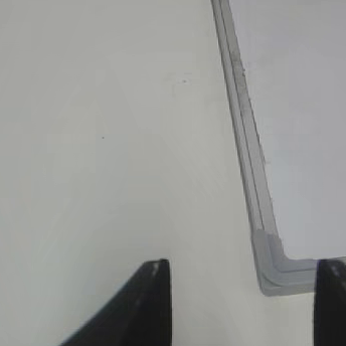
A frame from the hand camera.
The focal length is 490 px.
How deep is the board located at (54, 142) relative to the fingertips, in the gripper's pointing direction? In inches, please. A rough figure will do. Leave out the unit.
13

